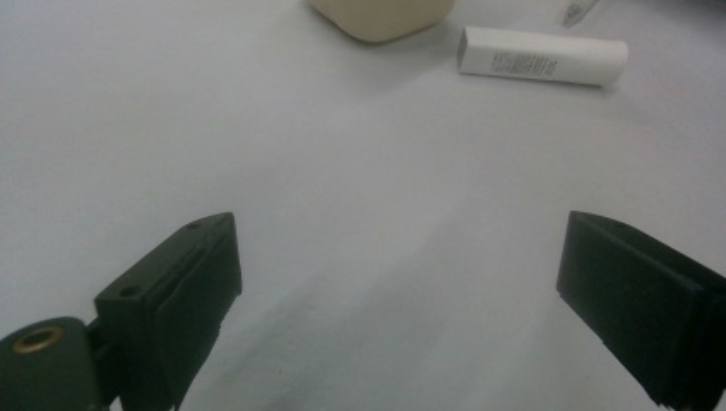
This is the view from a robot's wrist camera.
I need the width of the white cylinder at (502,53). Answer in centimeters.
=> 2.4 cm
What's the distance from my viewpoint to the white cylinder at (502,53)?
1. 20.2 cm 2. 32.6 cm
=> 1
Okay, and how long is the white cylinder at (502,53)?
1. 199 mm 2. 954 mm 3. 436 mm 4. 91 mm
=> 4
